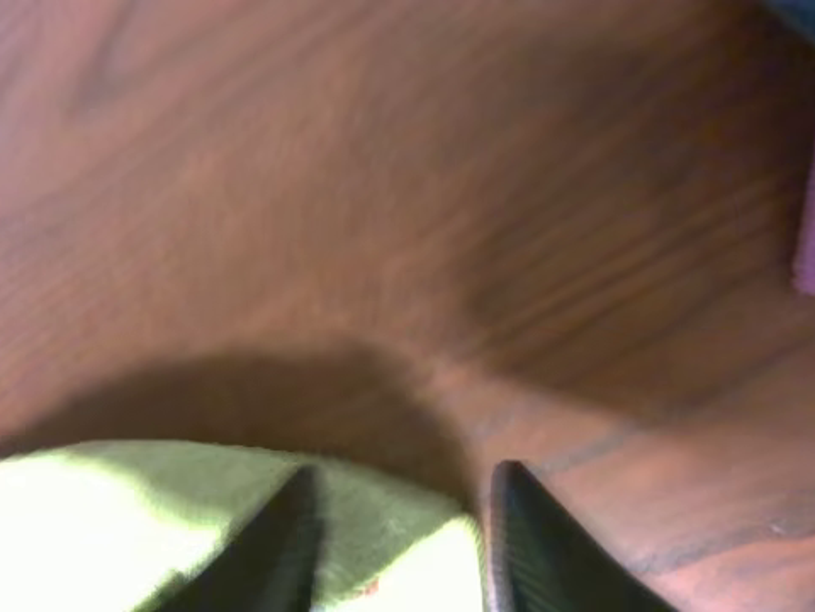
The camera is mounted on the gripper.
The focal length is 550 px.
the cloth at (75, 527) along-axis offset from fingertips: 70 mm
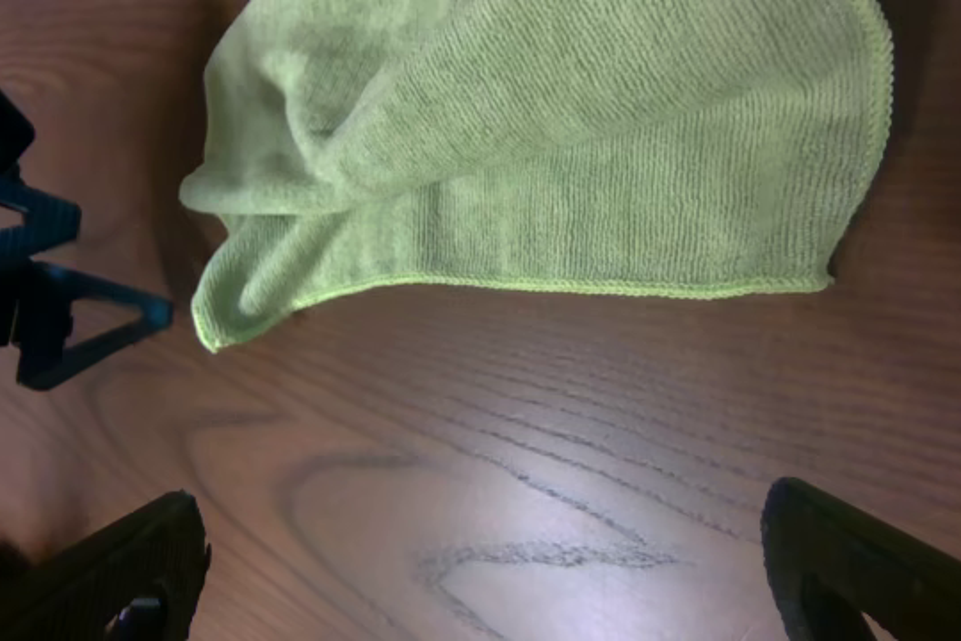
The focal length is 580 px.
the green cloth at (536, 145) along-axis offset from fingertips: 136 mm
